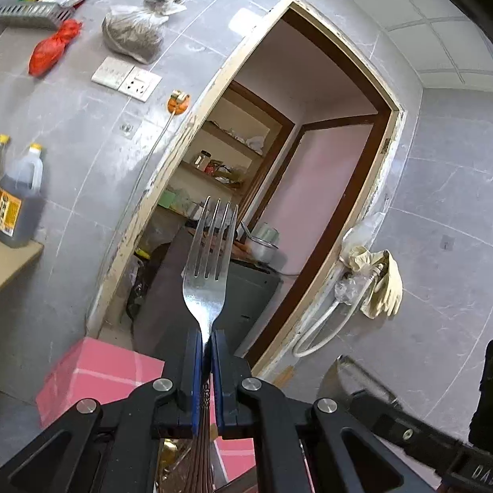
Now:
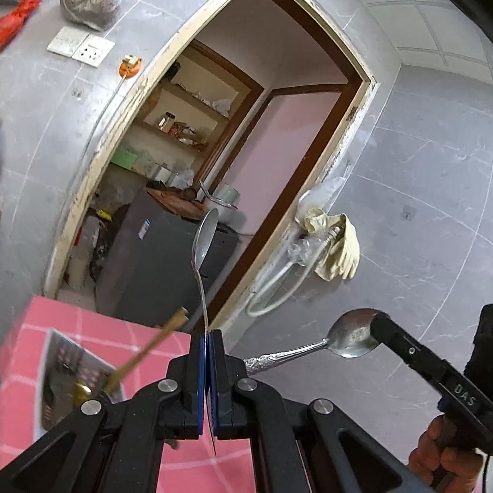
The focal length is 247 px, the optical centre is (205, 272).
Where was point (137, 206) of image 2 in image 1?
[176, 245]
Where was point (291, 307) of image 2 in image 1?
[336, 347]
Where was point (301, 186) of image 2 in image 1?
[344, 224]
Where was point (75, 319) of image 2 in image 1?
[132, 365]
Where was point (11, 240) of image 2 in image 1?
[54, 275]
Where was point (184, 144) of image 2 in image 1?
[221, 183]
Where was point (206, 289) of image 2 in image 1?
[247, 329]
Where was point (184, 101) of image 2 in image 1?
[218, 138]
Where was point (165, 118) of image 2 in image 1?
[201, 156]
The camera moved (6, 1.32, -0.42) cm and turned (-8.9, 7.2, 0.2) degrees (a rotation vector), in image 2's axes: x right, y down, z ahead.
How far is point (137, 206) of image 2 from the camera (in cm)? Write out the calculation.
In image 1: (176, 245)
Lens distortion: small
Without the rotation = (176, 245) rotated by (8.9, -7.2, -0.2) degrees = (142, 204)
Parallax in x = 142 − 137 = 5 px, too small to triangulate
Depth ≈ 135.8 cm
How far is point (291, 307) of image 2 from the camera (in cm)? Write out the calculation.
In image 1: (336, 347)
Lens distortion: too large to triangulate
Depth ≈ 94.1 cm
